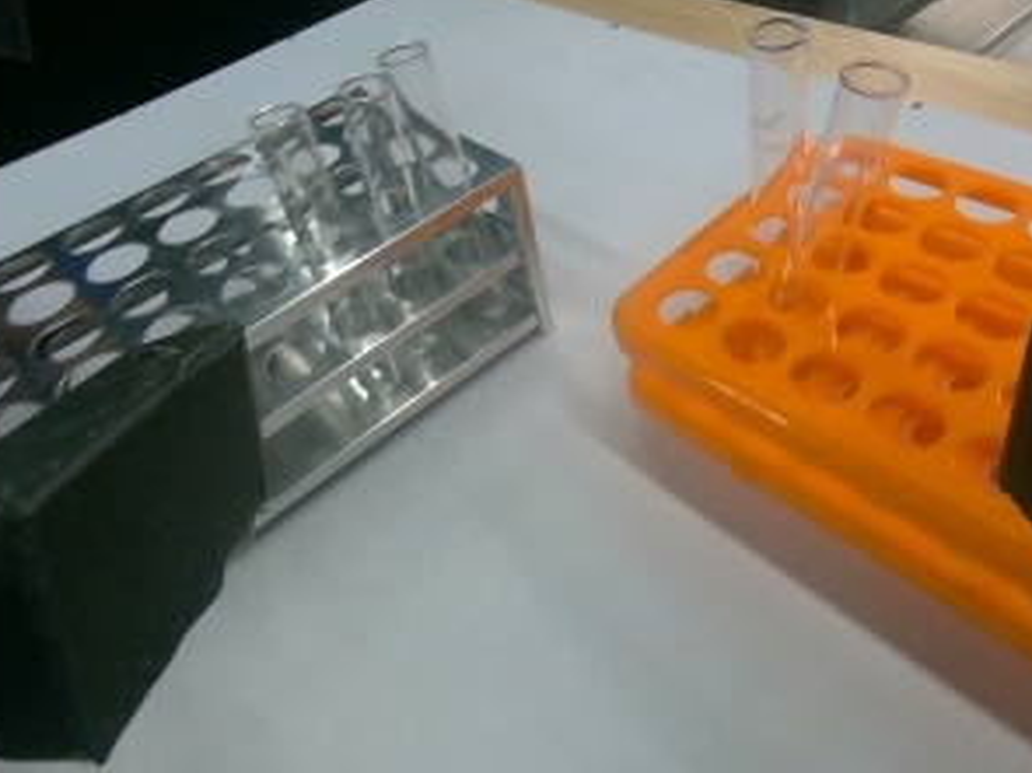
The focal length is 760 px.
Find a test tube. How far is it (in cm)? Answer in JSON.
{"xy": [872, 85], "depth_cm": 16.6}
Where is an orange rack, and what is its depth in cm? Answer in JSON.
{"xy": [851, 414], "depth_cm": 18.6}
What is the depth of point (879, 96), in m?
0.164
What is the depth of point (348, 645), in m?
0.212
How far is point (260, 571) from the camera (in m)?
0.232
